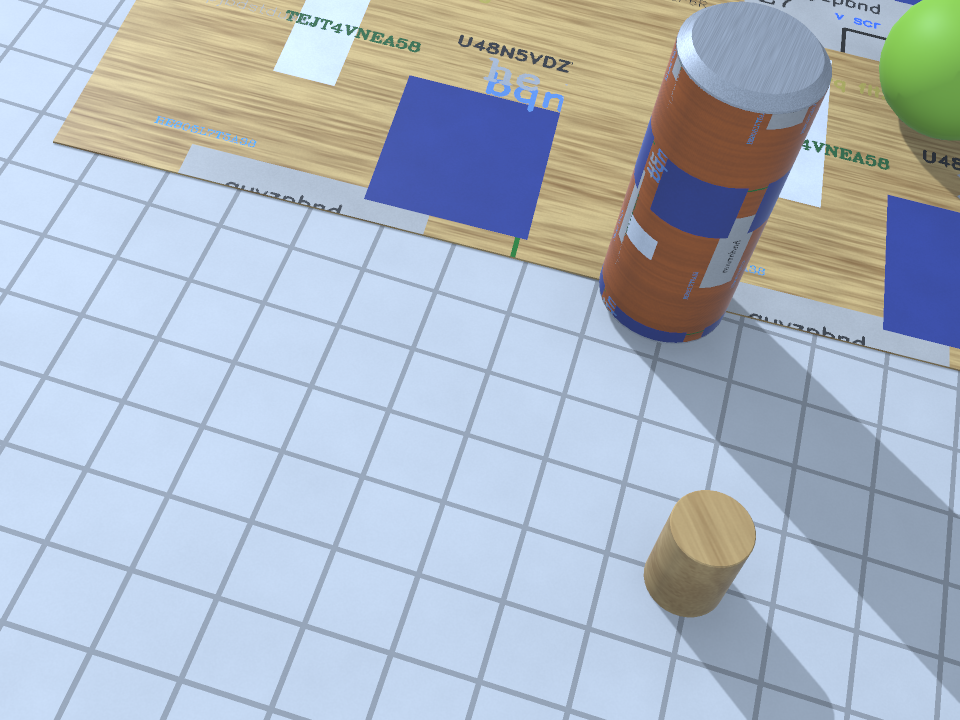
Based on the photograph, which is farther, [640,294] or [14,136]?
[14,136]

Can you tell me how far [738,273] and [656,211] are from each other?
48 mm

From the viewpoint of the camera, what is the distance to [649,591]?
466 mm

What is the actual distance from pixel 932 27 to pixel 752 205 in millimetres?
184

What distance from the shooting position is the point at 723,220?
0.469 meters

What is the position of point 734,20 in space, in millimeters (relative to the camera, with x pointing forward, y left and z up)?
(446, -85, 114)

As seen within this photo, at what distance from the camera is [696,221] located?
1.546 ft

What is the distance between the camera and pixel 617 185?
1.908ft

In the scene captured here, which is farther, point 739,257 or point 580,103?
point 580,103

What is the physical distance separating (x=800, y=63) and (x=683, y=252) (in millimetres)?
81

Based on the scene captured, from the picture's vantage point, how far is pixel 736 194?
1.504 feet

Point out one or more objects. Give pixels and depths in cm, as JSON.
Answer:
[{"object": "cylinder", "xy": [699, 553], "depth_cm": 43.5}]

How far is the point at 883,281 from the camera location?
56.9 cm

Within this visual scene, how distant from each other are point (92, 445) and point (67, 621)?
0.221ft

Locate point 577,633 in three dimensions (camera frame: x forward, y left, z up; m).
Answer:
(0.455, -0.033, -0.094)

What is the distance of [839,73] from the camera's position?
25.44 inches

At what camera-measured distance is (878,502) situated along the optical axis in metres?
0.503

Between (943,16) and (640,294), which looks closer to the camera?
(640,294)
